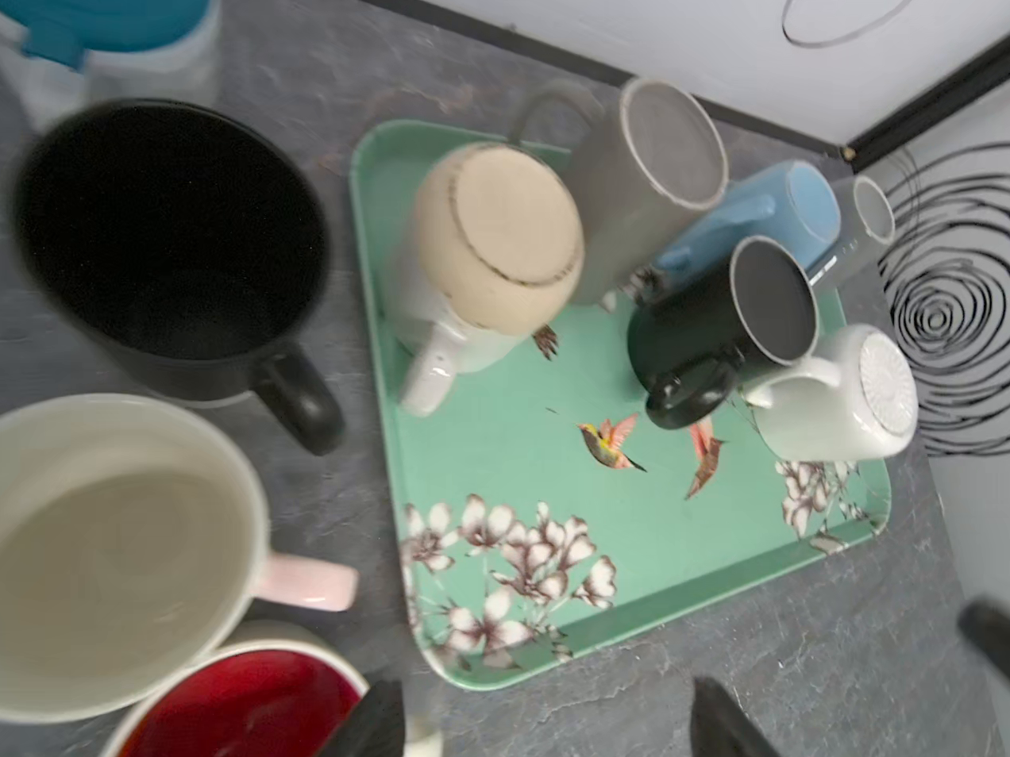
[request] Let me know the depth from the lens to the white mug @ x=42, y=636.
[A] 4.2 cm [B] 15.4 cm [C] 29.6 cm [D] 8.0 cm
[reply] [B]
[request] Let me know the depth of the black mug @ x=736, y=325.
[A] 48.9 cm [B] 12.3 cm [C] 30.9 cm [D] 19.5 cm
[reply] [C]
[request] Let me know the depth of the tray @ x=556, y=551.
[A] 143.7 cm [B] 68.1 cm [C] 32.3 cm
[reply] [C]
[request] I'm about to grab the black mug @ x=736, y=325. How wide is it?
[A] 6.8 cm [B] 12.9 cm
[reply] [A]
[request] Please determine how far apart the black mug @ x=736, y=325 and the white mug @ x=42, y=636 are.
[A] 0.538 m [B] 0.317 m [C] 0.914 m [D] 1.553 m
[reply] [B]
